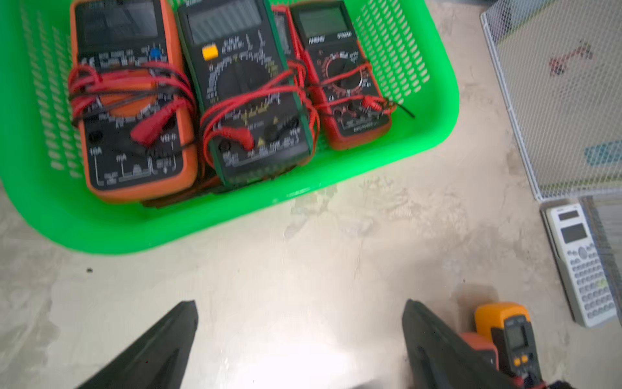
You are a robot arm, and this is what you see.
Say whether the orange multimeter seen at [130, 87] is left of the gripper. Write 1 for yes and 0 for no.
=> 1
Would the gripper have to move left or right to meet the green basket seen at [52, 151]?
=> Left
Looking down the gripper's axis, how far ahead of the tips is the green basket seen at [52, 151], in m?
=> 0.077 m
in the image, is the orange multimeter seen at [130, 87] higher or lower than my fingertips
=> Higher
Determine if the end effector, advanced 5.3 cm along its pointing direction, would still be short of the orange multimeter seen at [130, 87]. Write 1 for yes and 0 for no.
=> 1
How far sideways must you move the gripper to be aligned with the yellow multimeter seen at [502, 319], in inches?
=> Right by 9.2 in
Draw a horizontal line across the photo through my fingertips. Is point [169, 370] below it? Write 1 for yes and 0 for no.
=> 1
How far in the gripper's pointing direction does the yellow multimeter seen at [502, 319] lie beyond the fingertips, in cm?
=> 10.1 cm
